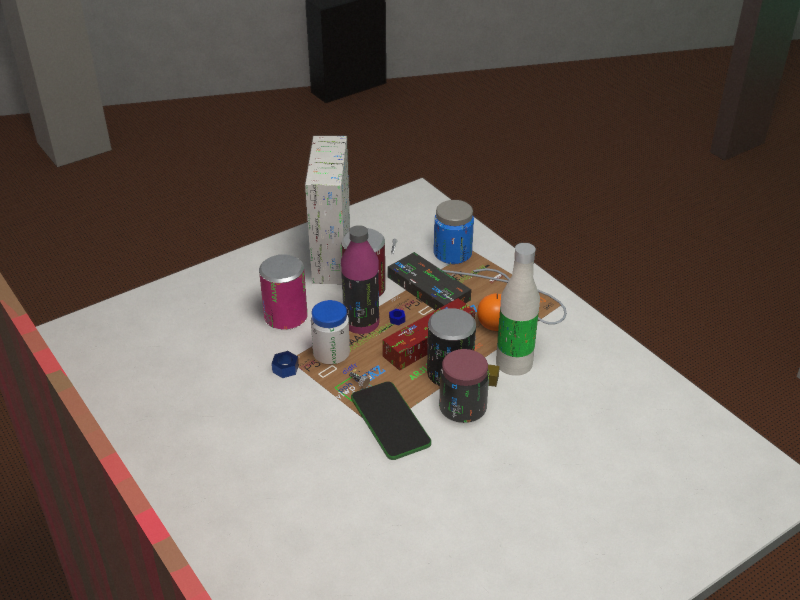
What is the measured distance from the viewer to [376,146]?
12.746 ft

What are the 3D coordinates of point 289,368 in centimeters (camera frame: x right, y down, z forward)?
(-17.6, 10.9, 163.2)

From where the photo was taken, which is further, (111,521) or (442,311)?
(442,311)

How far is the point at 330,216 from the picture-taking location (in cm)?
173.2

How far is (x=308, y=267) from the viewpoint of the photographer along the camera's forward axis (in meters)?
1.864

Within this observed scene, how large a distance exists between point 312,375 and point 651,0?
10.653ft

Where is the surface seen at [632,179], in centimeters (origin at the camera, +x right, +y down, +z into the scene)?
(84.0, -43.6, 370.7)

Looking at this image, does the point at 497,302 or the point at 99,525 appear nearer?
the point at 99,525

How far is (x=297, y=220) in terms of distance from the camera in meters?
3.510

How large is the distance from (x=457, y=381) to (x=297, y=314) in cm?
34.2

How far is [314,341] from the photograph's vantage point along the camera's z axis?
164.2 cm

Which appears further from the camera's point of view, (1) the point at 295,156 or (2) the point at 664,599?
(1) the point at 295,156

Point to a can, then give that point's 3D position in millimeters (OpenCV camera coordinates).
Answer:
[448,338], at (73, 58, 1552)

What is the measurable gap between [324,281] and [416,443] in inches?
16.52

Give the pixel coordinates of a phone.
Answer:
(391, 420)

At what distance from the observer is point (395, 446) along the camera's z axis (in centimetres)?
151.6

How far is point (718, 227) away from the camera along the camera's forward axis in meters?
3.477

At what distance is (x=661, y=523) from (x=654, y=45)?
3.444 metres

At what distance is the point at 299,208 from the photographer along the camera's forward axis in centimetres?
356.6
